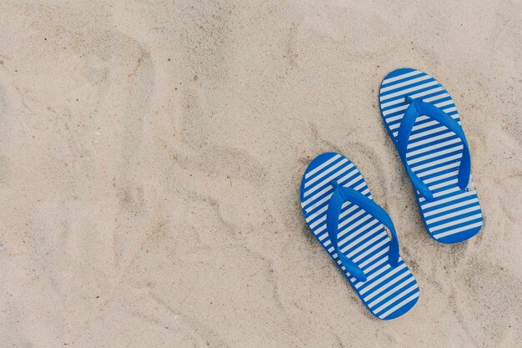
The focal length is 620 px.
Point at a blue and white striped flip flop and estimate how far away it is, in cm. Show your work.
Location: (432, 152)
Endpoints: (402, 68), (462, 240)
Size in pixels = √((462 - 402)² + (240 - 68)²) = 182 px
Physical size ≈ 25.9 cm
Distance = focal length × physical size / size in pixels = 620 × 25.9 / 182 = 88.2 cm
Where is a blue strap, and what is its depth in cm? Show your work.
Location: (442, 119)
Endpoints: (410, 97), (461, 189)
Size in pixels = √((461 - 410)² + (189 - 97)²) = 105 px
Physical size ≈ 14.3 cm
Distance = focal length × physical size / size in pixels = 620 × 14.3 / 105 = 84.4 cm
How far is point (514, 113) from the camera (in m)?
0.889
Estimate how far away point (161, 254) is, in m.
0.869
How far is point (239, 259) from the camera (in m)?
0.875
